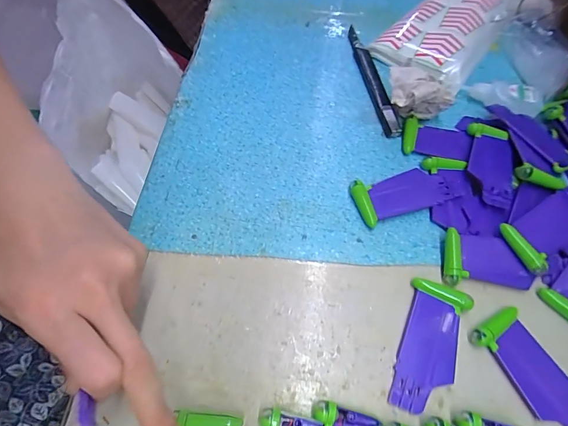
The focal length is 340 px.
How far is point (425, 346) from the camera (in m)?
0.23
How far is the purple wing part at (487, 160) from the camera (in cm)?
30.2
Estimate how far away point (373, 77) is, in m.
0.35
